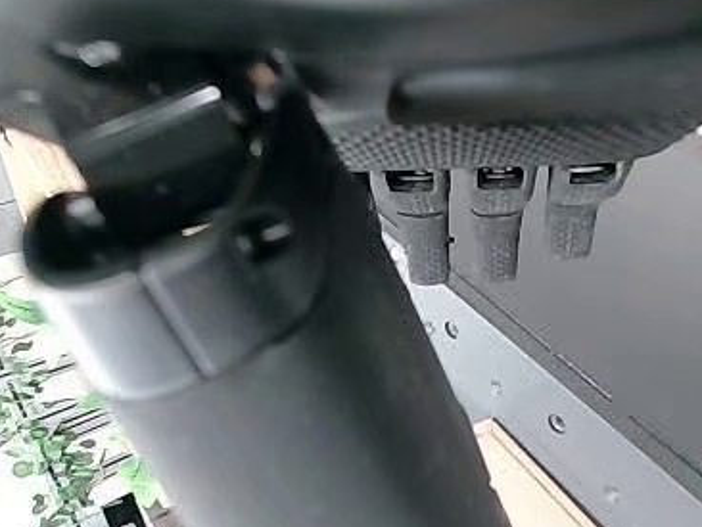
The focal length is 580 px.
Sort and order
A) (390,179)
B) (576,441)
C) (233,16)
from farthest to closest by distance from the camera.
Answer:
(576,441), (390,179), (233,16)

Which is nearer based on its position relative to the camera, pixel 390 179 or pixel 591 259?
pixel 390 179

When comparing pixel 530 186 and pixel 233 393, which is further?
pixel 530 186

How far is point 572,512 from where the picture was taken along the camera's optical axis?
318 mm

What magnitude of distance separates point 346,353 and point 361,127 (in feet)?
0.094

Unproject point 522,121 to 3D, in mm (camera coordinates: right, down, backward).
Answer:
(20, -17, -69)

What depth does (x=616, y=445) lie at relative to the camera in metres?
0.289

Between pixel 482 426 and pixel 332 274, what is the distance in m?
0.334

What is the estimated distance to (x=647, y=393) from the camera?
1.024 ft

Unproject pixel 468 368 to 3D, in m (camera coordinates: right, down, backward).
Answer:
(0.079, 0.070, -0.376)

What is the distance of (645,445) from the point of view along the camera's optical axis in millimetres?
281

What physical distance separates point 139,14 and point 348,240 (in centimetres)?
2.6

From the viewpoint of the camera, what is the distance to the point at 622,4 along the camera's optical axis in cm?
4.9

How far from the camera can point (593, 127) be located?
69 mm

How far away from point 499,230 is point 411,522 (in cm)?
11.6

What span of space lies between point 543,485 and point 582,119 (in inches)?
12.64

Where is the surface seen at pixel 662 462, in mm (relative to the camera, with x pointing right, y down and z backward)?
(162, 103, -273)

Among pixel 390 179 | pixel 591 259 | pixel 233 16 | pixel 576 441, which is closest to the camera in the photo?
pixel 233 16

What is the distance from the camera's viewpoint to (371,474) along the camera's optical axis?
0.065 m

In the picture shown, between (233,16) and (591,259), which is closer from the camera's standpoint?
(233,16)

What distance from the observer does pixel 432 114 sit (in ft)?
0.217

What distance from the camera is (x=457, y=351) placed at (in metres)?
0.381

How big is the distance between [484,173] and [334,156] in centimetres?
8.4
